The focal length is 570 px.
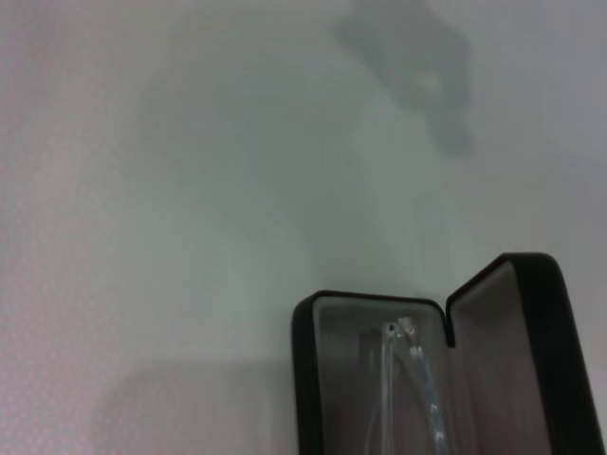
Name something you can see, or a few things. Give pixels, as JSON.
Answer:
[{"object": "glasses", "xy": [426, 384]}, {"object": "raised lid", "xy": [531, 360]}, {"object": "open case", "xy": [313, 380]}]

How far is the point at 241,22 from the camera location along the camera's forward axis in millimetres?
277

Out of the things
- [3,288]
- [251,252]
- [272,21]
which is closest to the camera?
[3,288]

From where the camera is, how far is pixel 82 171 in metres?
0.22

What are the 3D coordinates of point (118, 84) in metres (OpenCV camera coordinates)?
(-0.079, -0.060, 0.239)

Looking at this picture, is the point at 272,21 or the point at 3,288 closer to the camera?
the point at 3,288

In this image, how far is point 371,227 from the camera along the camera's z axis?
0.27 metres

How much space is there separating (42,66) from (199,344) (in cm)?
12.5

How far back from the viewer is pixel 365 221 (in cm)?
26.9

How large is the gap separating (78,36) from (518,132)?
9.50 inches

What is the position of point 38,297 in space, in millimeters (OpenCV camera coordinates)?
(-94, 24, 200)

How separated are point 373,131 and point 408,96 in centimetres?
3.6

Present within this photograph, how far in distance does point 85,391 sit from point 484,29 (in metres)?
0.30

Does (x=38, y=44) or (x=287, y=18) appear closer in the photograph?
(x=38, y=44)

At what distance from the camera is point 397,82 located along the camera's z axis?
1.019 feet

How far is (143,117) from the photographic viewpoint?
0.24 metres

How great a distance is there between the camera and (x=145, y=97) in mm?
242

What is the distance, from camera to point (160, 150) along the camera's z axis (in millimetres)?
237
